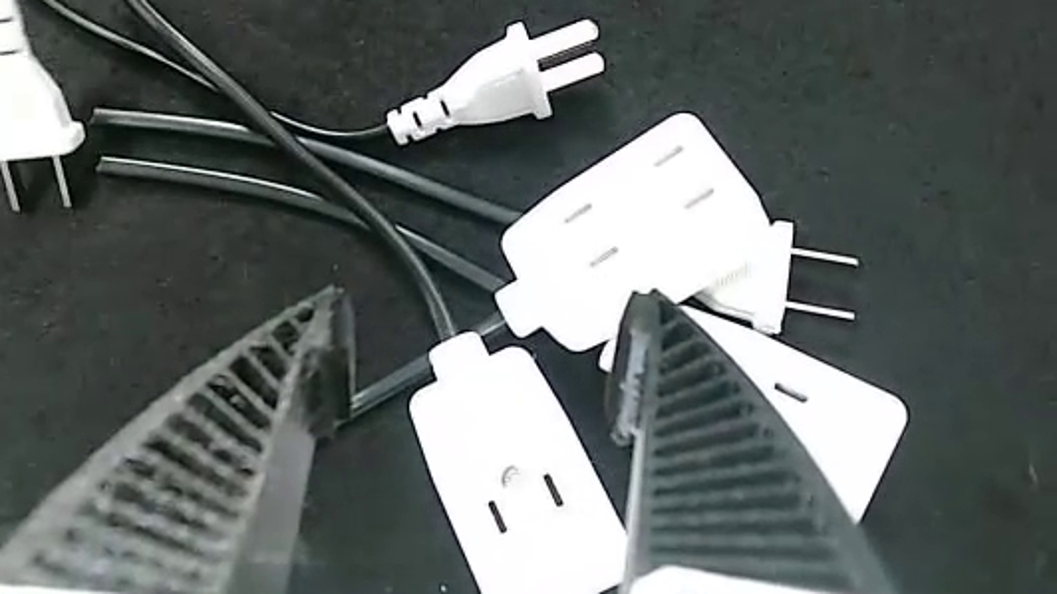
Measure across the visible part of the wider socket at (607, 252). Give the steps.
True size ≈ 5.5 cm
Edge pixels: (506, 317), (738, 171)
Size in pixels = √((738 - 506)² + (317 - 171)²) = 274 px
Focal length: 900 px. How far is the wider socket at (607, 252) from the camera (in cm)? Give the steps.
Distance from the camera = focal length · true size / size in pixels = 900 · 5.5 / 274 = 18.1 cm
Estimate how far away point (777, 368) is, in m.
0.175
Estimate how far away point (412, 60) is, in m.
0.229
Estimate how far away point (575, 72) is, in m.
0.213
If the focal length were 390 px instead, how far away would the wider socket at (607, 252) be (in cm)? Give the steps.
Distance from the camera = focal length · true size / size in pixels = 390 · 5.5 / 274 = 7.8 cm
